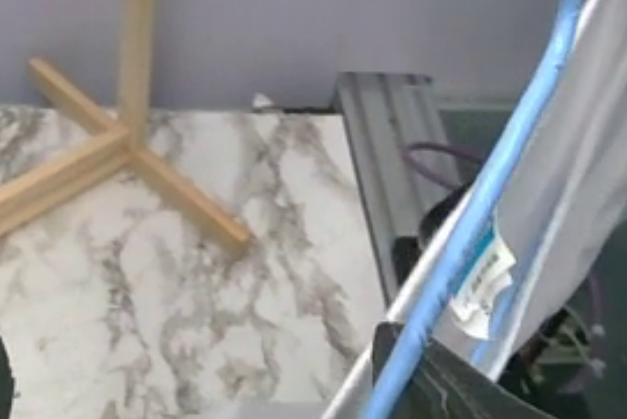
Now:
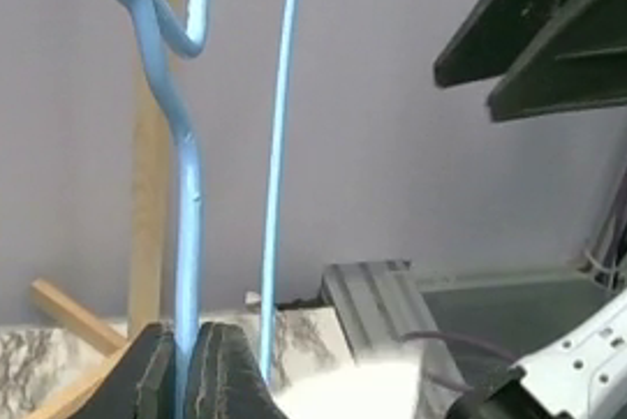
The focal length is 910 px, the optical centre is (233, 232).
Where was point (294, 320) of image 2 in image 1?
[299, 124]
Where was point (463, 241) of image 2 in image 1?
[491, 61]
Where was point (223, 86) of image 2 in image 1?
out of view
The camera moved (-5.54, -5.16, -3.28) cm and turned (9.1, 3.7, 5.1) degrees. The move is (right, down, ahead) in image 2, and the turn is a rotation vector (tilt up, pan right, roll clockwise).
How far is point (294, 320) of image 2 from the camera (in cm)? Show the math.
Same point in image 1: (299, 124)
Lens distortion: small
Corrected for the turn = (299, 124) rotated by (-9.1, -3.7, -5.1) degrees = (236, 266)
Disparity in x = 236 - 294 = -58 px
Pixels from centre = 236 - 233 = 3 px
Depth = (focal length * move right - pixels from centre * move ahead) / disparity = (910 * (-5.54) - 3 * (-3.28)) / (-58) = (-5041.4 - (-9.84)) / (-58) = -5031.56 / (-58) = 86.8 cm
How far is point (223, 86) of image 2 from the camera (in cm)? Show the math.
Same point in image 1: out of view, so can't triangulate
Depth: about 76.1 cm
